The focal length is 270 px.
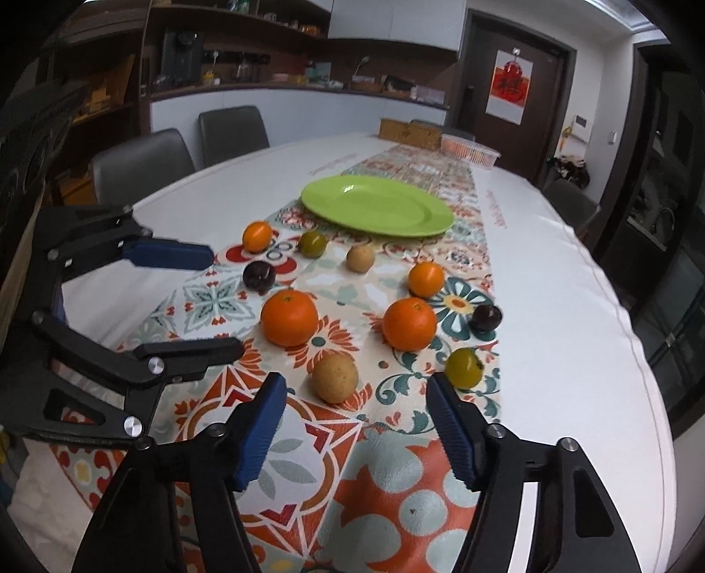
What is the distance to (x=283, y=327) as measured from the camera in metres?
0.173

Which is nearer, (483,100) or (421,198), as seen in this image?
(421,198)

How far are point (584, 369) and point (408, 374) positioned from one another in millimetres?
200

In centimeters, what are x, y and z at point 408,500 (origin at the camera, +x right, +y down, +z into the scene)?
(2.9, 10.9, 11.9)

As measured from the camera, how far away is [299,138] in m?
1.553

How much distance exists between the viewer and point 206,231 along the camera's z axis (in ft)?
0.974

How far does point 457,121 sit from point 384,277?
7.930 ft

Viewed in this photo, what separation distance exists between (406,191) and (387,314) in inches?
12.39

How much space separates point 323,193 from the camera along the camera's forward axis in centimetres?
38.2

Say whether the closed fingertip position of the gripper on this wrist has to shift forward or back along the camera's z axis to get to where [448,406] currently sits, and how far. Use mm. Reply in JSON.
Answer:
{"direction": "back", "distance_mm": 38}

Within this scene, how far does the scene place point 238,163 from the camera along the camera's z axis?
0.547m

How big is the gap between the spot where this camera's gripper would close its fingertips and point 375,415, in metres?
0.045

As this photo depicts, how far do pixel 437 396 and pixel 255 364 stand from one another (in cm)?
12.4

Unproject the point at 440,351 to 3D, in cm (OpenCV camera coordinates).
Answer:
(6.6, 3.7, 20.3)

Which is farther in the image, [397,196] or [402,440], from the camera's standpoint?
[397,196]

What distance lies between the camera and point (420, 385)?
178 millimetres

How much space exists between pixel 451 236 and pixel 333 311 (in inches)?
9.03

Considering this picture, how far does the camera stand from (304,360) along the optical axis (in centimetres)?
18.3

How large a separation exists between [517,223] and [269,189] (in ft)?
1.568

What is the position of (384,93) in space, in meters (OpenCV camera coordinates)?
(0.216, -1.643, 1.650)

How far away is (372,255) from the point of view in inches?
10.08

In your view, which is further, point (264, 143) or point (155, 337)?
point (264, 143)

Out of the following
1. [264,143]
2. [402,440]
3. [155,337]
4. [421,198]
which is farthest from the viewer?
[264,143]

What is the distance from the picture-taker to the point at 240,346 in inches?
4.84

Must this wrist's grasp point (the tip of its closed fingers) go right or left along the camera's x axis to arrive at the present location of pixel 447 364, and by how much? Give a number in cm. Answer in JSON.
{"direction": "right", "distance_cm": 6.2}

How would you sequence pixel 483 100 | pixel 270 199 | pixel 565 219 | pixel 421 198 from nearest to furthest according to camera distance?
pixel 270 199, pixel 421 198, pixel 565 219, pixel 483 100

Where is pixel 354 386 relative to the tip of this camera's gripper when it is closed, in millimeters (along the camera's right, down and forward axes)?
(-2, 13, 27)
